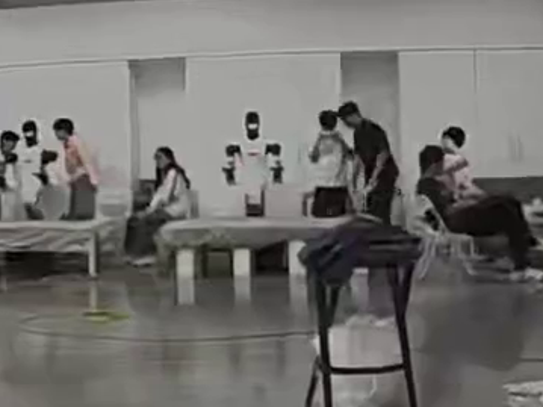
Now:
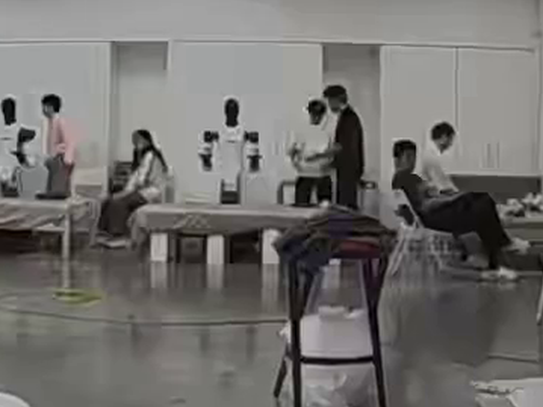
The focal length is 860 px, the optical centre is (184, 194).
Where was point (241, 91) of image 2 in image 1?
[260, 103]
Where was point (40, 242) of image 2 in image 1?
[66, 263]
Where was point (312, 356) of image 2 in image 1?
[341, 366]
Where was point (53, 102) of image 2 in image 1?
[67, 124]
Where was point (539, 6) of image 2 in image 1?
out of view
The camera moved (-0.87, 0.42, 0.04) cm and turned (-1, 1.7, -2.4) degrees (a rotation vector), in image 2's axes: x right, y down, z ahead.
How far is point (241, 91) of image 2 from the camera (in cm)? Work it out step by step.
Match in image 1: (260, 103)
Lens distortion: small
With the camera's turn undone = (260, 103) rotated by (1, -1.7, 2.4) degrees = (239, 91)
Parallax in x = 239 − 241 = -2 px, too small to triangulate
Depth by eye ≈ 873.3 cm
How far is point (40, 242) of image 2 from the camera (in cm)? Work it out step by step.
Match in image 1: (66, 263)
Lens distortion: small
With the camera's turn undone = (66, 263) rotated by (1, -1.7, 2.4) degrees = (38, 243)
Parallax in x = 38 − 40 = -2 px, too small to triangulate
Depth by eye ≈ 853.7 cm
